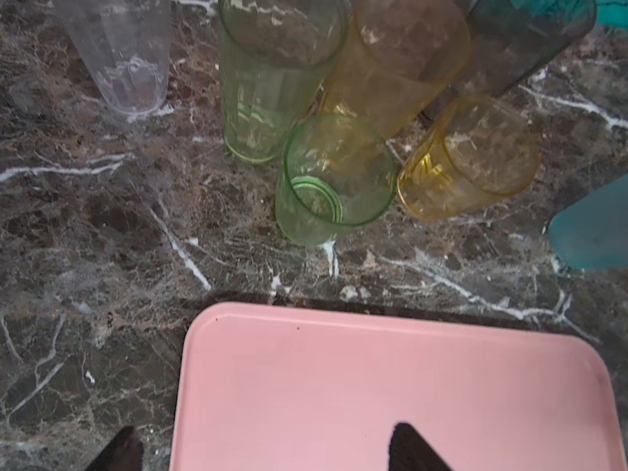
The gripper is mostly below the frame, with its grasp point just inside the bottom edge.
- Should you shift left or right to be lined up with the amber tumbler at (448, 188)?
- Right.
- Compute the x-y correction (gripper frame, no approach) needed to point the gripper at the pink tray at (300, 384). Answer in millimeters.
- 34 millimeters right, then 152 millimeters down.
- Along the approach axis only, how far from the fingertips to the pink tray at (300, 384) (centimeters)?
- 16 centimeters.
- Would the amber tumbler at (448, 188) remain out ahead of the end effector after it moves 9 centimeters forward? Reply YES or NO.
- YES.
